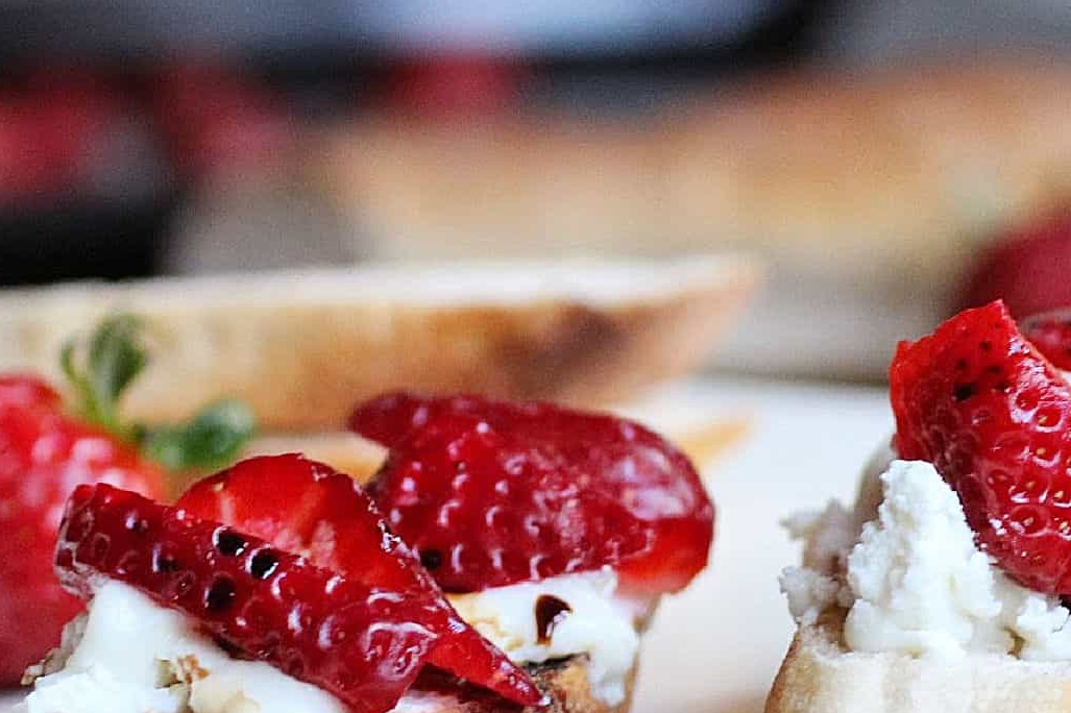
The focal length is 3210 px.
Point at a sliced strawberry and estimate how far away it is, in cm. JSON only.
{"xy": [266, 598], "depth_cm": 23.3}
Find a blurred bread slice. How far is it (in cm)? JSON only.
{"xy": [354, 337], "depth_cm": 38.9}
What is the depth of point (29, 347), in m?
0.393
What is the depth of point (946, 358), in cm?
25.0
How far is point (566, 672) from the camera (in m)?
0.256
